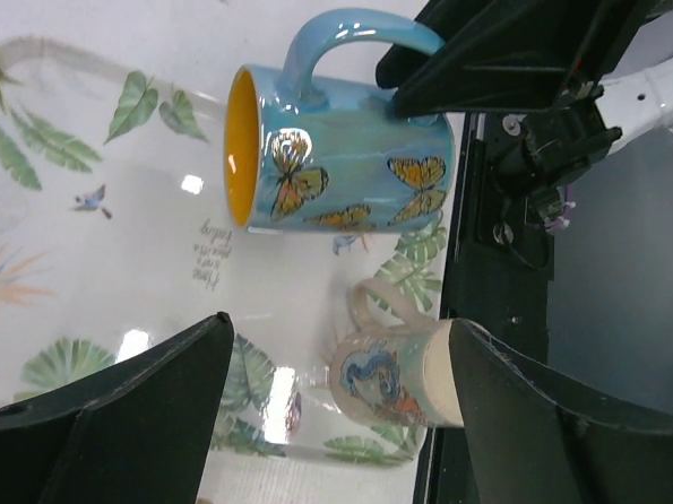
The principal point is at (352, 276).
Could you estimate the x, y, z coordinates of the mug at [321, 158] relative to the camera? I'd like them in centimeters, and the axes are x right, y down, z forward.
(-1.5, -5.6, 21.1)
